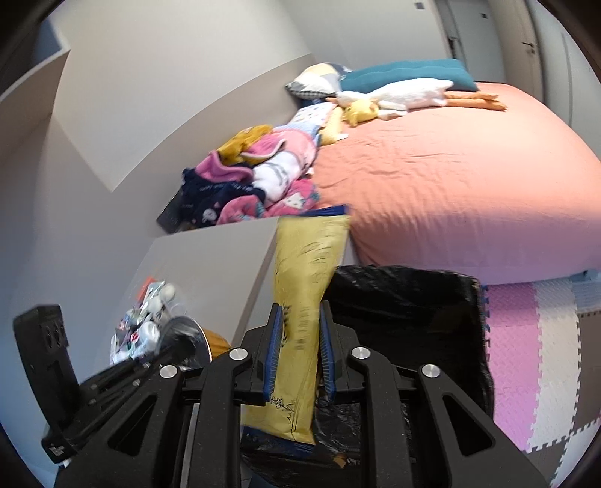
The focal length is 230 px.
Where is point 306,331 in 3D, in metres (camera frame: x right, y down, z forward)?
(0.002, 0.039, 0.110)

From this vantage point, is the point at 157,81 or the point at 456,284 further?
the point at 157,81

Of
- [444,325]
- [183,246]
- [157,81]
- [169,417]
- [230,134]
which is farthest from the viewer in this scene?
[230,134]

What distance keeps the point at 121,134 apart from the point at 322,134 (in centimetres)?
97.1

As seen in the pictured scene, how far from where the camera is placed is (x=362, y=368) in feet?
0.23

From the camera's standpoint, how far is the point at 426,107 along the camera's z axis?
101.7 cm

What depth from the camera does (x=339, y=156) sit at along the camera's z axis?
1.00 meters

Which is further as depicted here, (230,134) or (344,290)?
(230,134)

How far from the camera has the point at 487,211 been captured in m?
0.55

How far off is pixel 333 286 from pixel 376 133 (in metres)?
0.96

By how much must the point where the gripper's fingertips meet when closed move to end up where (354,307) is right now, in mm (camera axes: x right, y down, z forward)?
(106, 74, 317)

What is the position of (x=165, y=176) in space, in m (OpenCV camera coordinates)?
(-0.469, -0.264, 0.665)

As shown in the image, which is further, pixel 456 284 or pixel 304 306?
pixel 456 284

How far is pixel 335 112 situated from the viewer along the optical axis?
4.192ft

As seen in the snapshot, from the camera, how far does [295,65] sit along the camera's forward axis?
5.020 ft

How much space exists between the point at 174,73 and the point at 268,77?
30.71 inches

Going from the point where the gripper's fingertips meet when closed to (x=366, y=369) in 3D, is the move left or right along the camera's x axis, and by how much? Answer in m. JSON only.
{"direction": "right", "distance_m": 0.021}

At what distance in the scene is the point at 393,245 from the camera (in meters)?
0.76

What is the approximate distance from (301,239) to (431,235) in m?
0.69

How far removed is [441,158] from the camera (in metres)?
0.73

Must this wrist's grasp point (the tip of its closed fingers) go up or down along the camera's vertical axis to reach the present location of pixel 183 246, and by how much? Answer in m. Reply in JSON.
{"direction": "up", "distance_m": 0.053}

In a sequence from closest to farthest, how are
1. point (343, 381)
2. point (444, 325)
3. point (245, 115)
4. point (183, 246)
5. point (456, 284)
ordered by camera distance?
point (343, 381), point (456, 284), point (444, 325), point (183, 246), point (245, 115)

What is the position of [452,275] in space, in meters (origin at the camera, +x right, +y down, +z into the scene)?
(0.219, 0.034, 0.283)

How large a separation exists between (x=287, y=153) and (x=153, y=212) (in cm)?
53.7

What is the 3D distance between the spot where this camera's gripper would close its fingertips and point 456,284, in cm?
26.9

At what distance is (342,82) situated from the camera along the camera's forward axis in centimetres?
140.1

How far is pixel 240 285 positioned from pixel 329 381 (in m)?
0.30
